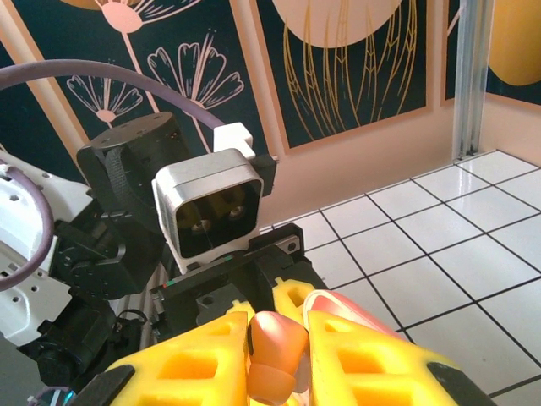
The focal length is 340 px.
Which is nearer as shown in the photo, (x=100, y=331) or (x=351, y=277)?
(x=100, y=331)

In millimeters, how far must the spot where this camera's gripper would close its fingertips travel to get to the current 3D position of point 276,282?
79

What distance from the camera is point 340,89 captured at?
64.9cm

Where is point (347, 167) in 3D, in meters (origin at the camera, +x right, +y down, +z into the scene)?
(0.168, -0.084, 0.731)

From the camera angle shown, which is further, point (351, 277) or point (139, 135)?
point (351, 277)

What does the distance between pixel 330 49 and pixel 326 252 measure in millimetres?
369

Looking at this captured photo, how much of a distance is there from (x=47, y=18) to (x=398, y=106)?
637 mm

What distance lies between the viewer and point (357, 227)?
0.599m

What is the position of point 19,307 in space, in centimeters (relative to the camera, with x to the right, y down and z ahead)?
(-24.9, 10.0, 32.9)

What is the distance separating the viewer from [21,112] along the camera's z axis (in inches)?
21.69

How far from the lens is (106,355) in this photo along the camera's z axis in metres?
0.410

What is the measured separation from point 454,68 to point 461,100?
68 mm

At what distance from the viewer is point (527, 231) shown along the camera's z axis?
1.627ft

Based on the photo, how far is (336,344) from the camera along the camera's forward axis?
7.0cm

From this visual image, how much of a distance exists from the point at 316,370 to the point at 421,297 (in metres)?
0.440

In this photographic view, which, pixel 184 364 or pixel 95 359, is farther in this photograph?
pixel 95 359

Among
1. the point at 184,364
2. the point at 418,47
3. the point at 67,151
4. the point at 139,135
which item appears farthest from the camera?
the point at 418,47

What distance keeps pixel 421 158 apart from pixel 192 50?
1.773 feet

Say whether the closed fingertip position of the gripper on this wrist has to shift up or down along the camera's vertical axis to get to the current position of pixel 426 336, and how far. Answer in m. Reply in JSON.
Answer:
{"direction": "down", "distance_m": 0.122}

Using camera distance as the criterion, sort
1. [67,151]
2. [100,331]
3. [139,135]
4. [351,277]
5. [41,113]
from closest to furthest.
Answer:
[139,135] → [100,331] → [351,277] → [41,113] → [67,151]

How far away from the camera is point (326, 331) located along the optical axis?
0.078m

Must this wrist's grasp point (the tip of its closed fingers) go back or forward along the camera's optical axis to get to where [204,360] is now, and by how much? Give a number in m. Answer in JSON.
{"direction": "back", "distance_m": 0.022}

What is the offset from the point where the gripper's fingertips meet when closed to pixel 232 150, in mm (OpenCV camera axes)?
(-19, -60, 59)

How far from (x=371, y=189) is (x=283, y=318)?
0.639 m

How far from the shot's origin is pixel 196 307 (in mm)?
175

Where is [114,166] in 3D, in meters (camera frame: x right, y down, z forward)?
(-0.093, -0.024, 0.198)

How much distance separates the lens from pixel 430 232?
0.544 meters
